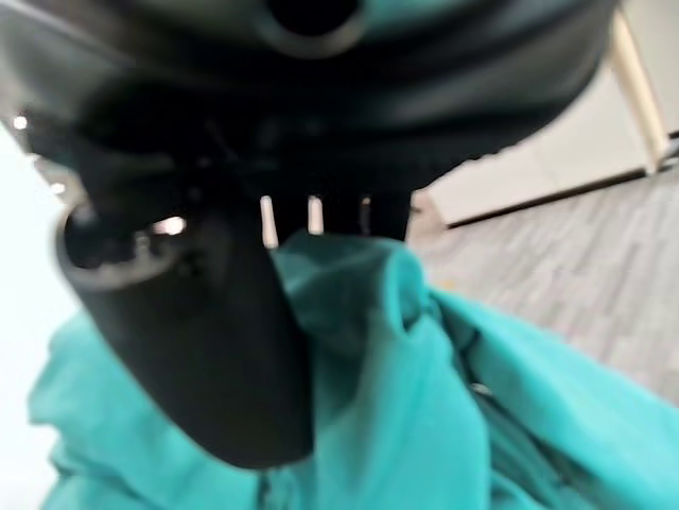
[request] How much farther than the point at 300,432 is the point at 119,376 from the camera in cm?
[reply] about 2.9 cm
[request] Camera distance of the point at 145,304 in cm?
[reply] about 5.5 cm
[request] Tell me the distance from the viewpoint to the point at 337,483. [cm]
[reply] about 7.2 cm
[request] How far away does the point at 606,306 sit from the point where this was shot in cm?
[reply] about 110.9 cm
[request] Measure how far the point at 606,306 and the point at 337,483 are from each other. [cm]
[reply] about 139.4 cm
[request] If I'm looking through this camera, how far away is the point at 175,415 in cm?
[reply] about 6.7 cm
